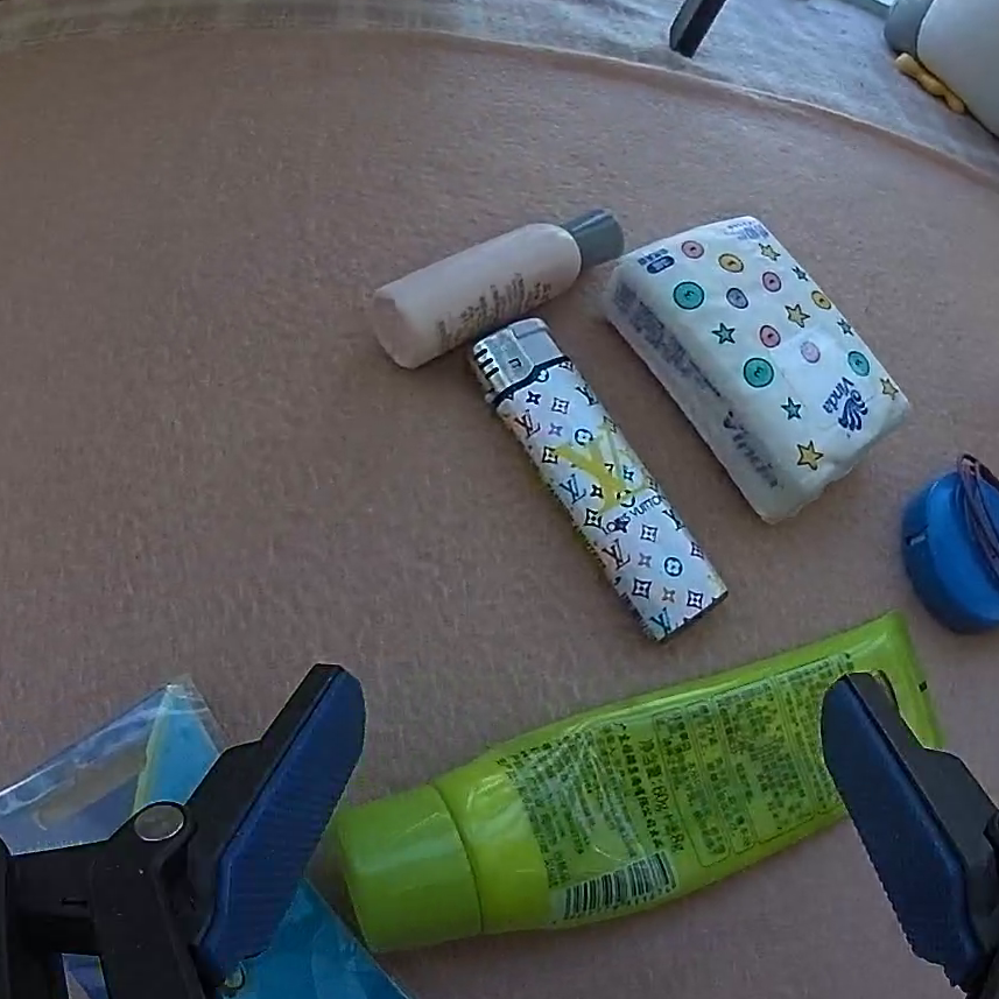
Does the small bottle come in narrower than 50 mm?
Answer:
yes
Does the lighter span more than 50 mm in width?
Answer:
no
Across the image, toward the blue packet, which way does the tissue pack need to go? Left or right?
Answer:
left
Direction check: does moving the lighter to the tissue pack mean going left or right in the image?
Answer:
right
